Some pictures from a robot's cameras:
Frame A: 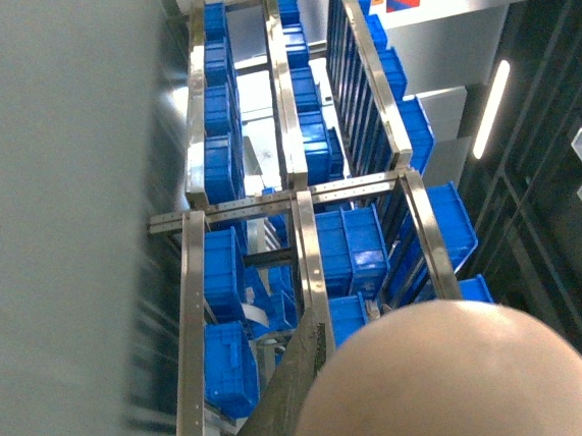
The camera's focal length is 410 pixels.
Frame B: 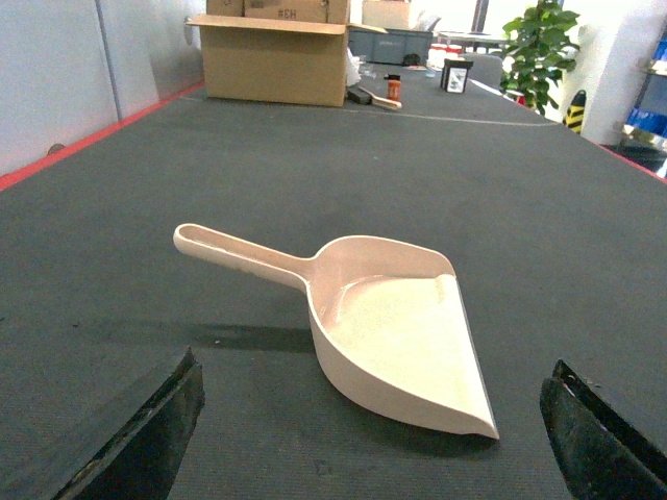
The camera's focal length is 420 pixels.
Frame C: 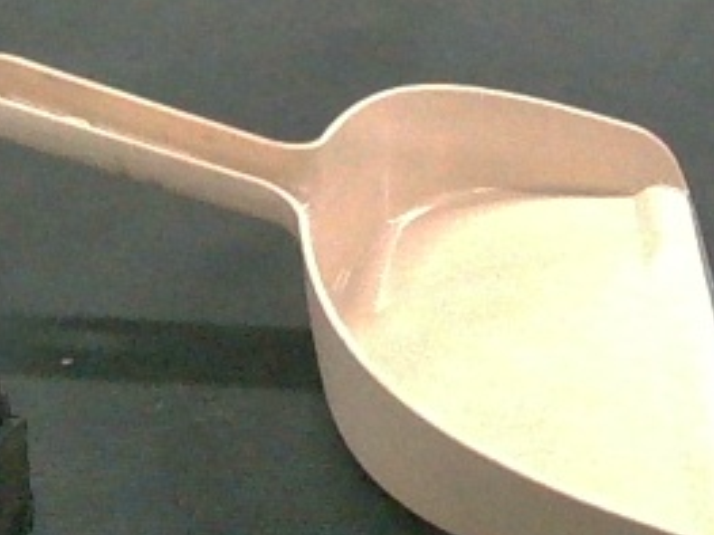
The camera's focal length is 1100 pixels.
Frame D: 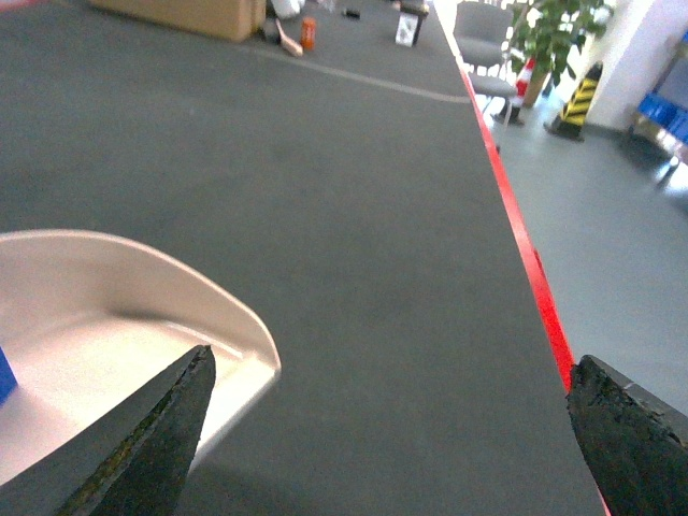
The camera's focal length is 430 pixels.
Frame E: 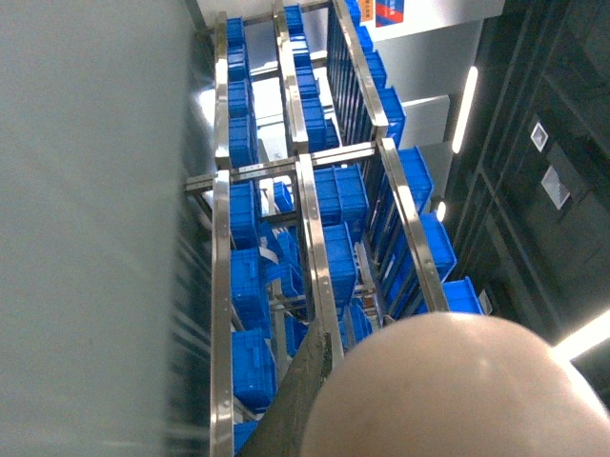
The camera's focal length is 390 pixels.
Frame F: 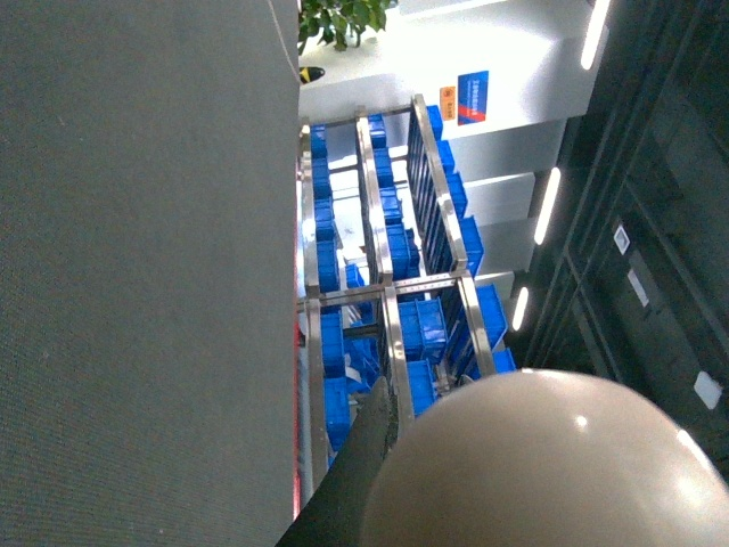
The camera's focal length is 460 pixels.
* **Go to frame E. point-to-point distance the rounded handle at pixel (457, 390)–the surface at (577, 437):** 0.02 metres
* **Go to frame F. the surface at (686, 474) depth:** 0.07 metres
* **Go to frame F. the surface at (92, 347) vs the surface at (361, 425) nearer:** the surface at (361, 425)
